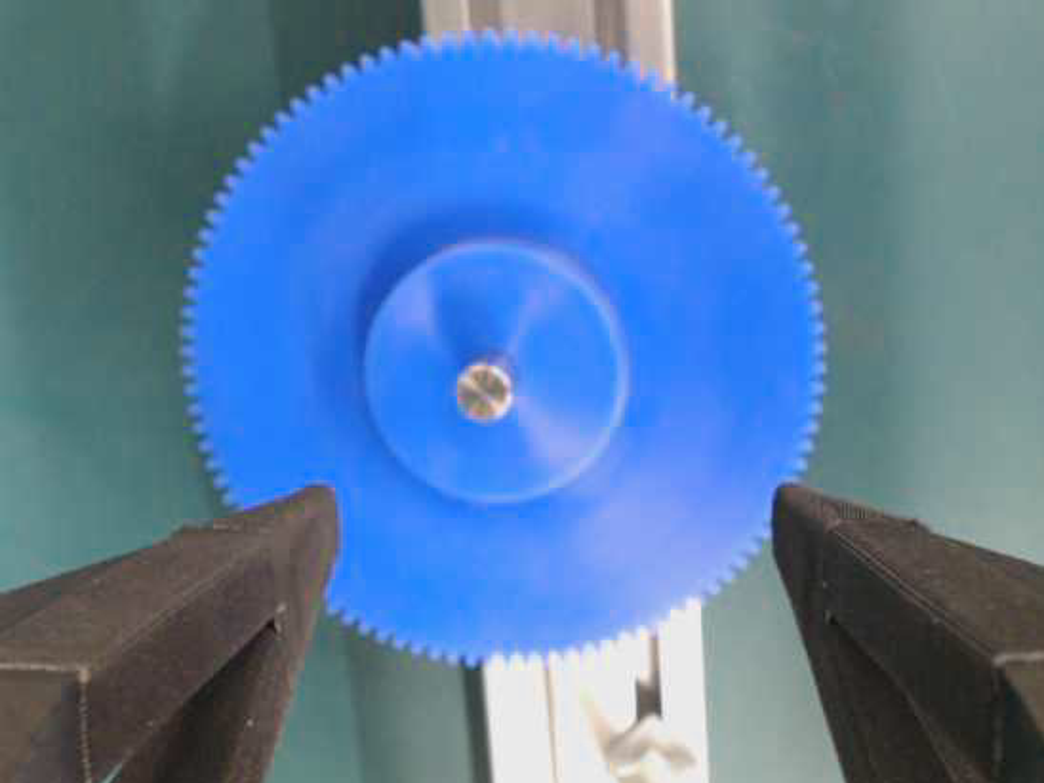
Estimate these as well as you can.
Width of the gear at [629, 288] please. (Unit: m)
0.152
